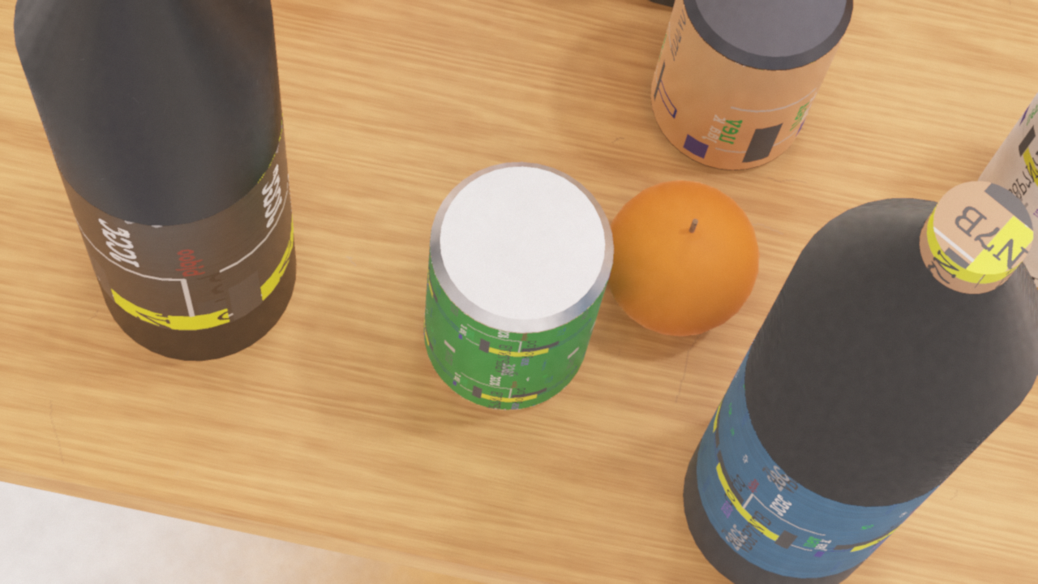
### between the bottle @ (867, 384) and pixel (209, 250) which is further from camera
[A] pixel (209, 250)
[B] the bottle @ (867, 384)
A

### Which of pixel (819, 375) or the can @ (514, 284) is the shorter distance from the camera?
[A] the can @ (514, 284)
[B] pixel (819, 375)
B

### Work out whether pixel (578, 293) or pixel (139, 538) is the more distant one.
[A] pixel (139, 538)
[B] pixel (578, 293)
A

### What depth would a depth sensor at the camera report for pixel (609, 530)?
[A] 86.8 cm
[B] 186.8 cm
A

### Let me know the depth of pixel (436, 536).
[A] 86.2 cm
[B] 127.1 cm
A

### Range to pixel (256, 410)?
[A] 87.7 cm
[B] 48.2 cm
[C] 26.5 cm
A

